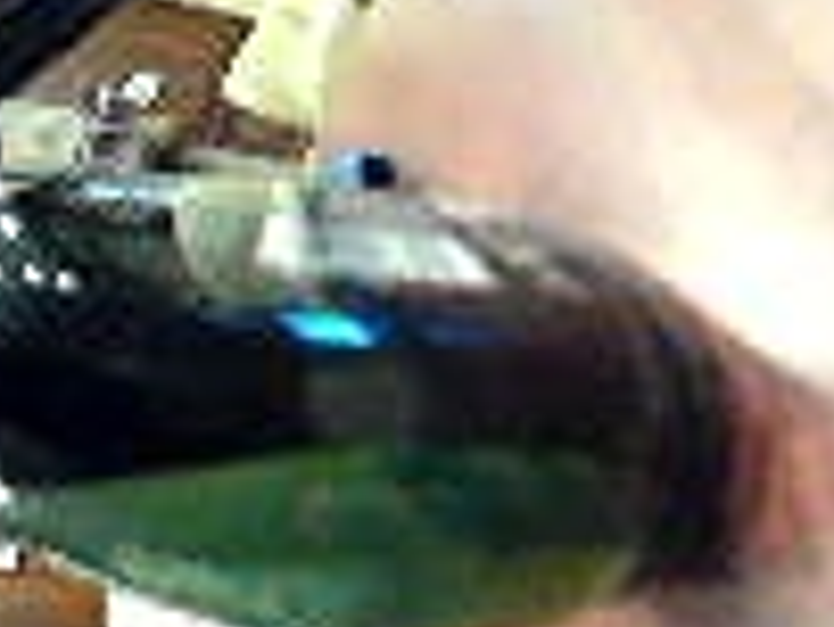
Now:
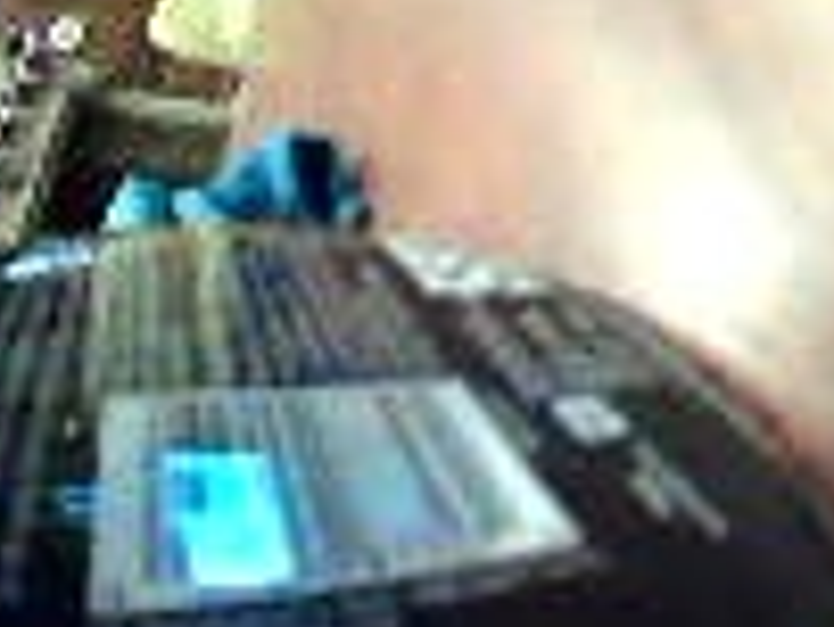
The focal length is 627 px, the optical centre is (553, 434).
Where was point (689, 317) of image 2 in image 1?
[605, 243]
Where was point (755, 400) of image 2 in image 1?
[635, 280]
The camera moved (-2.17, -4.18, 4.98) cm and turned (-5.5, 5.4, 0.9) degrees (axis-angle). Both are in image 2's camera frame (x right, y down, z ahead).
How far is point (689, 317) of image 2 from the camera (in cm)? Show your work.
Match in image 1: (605, 243)
Lens distortion: small
Without the rotation = (605, 243) rotated by (5.5, -5.4, -0.9) degrees = (543, 175)
Parallax in x = 543 - 689 = -146 px
Pixels from centre = 543 - 553 = -10 px
Depth = (focal length · move right - pixels from centre · move ahead) / parallax = (627 · (-2.17) - (-10) · 4.98) / (-146) = (-1360.59 - (-49.8)) / (-146) = -1310.79 / (-146) = 9.0 cm
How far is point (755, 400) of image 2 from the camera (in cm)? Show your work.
Match in image 1: (635, 280)
Lens distortion: small
Without the rotation = (635, 280) rotated by (5.5, -5.4, -0.9) degrees = (574, 215)
Parallax in y = 215 - 400 = -185 px
Pixels from centre = 215 - 434 = -219 px
Depth = (focal length · move down - pixels from centre · move ahead) / parallax = (627 · (-4.18) - (-219) · 4.98) / (-185) = (-2620.86 - (-1090.62)) / (-185) = -1530.24 / (-185) = 8.3 cm
